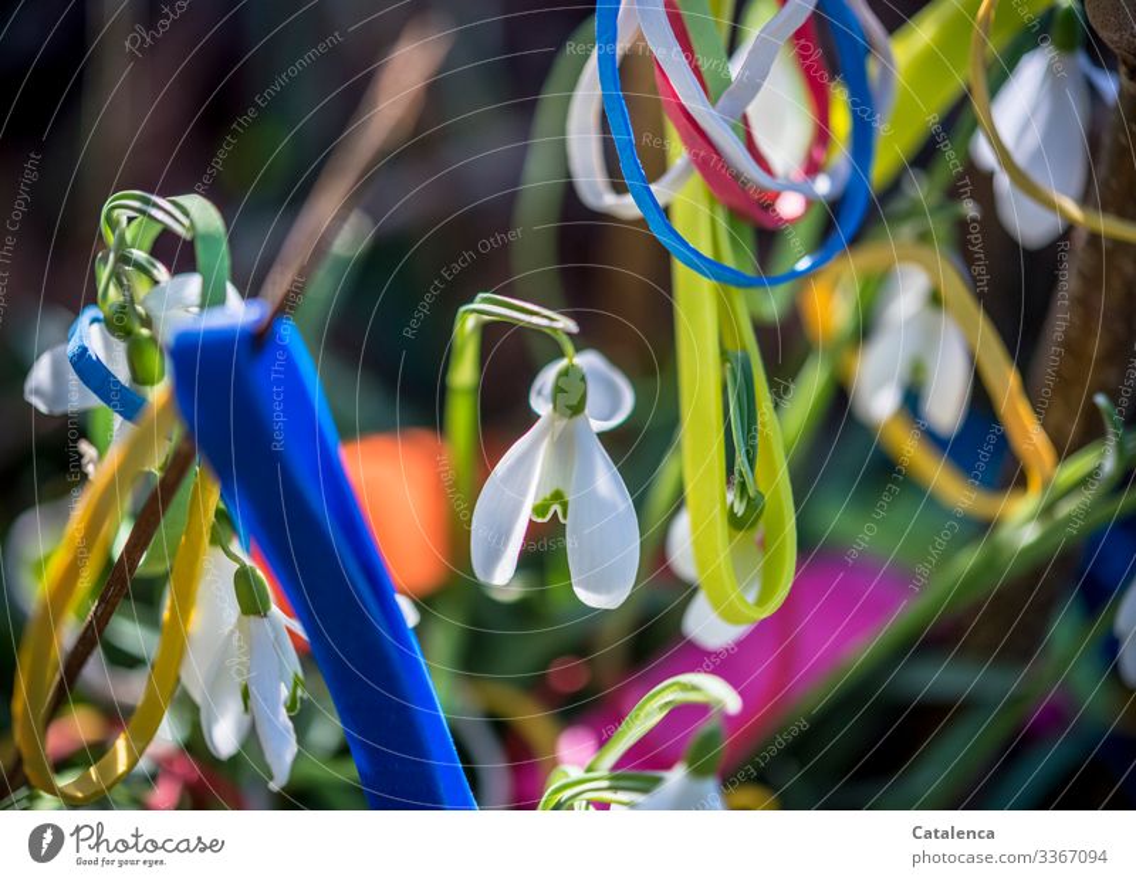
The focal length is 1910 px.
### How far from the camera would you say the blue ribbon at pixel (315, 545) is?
17.6 cm.

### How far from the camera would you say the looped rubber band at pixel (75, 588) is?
19.2 cm.

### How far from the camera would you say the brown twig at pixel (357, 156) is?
21.5 cm.

